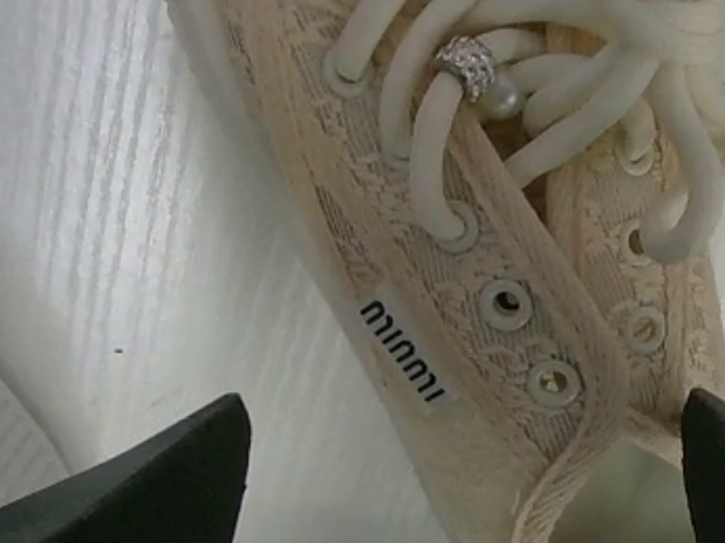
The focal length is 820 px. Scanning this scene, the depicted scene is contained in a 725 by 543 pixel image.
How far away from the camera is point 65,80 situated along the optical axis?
187 millimetres

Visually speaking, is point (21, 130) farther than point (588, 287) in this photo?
Yes

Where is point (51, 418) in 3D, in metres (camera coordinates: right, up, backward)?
(-0.078, -0.038, -0.217)

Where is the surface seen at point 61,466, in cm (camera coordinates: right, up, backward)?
(-7.7, -5.1, -22.0)

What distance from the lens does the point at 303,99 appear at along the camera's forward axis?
5.54 inches

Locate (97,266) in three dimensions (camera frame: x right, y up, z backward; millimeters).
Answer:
(-62, 1, -203)

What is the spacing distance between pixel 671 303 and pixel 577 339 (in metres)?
0.020

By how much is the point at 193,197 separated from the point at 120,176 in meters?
0.016

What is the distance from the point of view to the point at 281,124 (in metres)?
0.144

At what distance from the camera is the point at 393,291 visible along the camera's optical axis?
14.5 centimetres

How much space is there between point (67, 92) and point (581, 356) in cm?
12.5

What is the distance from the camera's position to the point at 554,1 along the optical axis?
0.406 feet

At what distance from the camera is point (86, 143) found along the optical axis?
0.631 feet

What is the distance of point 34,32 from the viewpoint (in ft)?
0.601

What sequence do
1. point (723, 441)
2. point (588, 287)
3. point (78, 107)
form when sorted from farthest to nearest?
1. point (78, 107)
2. point (588, 287)
3. point (723, 441)

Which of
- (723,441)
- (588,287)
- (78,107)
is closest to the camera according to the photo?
(723,441)

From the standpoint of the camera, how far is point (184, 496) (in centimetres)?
11.7

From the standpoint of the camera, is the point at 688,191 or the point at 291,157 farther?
the point at 291,157

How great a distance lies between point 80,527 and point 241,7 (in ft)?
0.286

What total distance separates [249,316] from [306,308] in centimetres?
1.4

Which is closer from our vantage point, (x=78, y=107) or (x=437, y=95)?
(x=437, y=95)

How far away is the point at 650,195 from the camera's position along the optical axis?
131 mm
